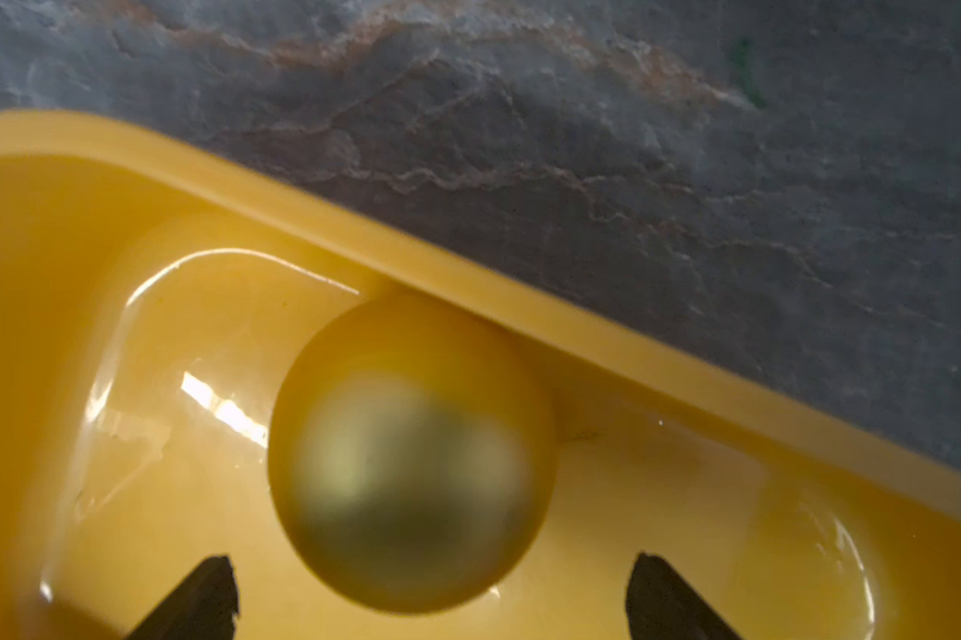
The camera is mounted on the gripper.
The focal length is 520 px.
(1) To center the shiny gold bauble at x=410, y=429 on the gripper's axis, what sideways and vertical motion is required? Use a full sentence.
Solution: Lining up the fingers on the shiny gold bauble at x=410, y=429 means moving them 0.3 cm to the left and 2.9 cm up.
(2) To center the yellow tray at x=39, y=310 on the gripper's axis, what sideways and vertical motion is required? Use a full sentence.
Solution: Lining up the fingers on the yellow tray at x=39, y=310 means moving them 8.8 cm to the left and 3.3 cm up.
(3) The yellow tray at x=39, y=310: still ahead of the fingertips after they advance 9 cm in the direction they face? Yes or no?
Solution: No.
